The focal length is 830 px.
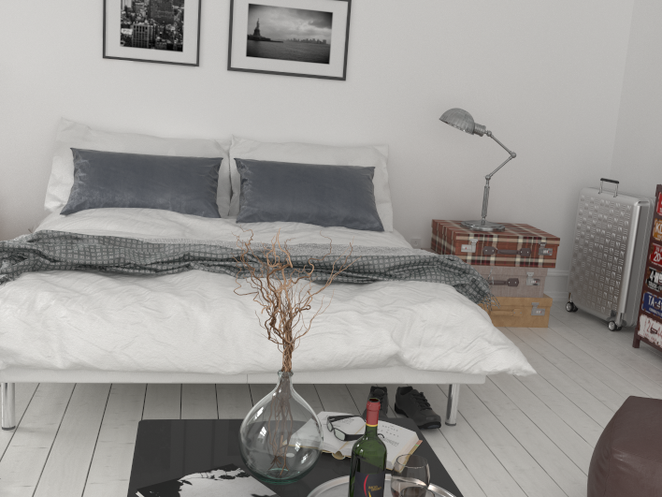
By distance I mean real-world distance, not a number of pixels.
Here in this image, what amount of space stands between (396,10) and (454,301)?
2.55 m

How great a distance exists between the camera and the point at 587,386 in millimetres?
3916

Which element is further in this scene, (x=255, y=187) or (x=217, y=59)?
(x=217, y=59)

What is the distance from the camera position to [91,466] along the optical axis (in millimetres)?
2783

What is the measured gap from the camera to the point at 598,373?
411 cm

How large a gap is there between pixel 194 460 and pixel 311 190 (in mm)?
2637

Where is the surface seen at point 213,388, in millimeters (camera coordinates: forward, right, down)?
(3569, -501, 602)

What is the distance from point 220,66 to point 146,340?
2.57 metres

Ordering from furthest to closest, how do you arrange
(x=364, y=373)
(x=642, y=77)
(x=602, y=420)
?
(x=642, y=77) > (x=602, y=420) > (x=364, y=373)

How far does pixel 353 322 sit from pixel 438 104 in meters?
2.61

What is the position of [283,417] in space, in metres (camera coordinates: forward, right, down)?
(1.99, -0.11, 0.41)

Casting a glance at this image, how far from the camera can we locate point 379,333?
3022 mm

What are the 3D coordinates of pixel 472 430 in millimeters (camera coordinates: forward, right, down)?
(3288, 570, 730)

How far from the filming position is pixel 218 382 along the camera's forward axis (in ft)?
9.98

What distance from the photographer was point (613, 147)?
5544 mm

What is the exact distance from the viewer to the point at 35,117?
494 centimetres

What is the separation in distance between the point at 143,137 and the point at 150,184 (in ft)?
1.55

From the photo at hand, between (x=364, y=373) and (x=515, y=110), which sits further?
(x=515, y=110)

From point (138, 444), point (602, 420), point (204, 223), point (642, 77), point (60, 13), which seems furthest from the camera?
point (642, 77)

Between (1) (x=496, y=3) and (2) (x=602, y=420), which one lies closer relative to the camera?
(2) (x=602, y=420)

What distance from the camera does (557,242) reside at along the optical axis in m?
4.84

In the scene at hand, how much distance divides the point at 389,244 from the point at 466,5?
1856mm

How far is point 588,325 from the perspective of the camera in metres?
5.07
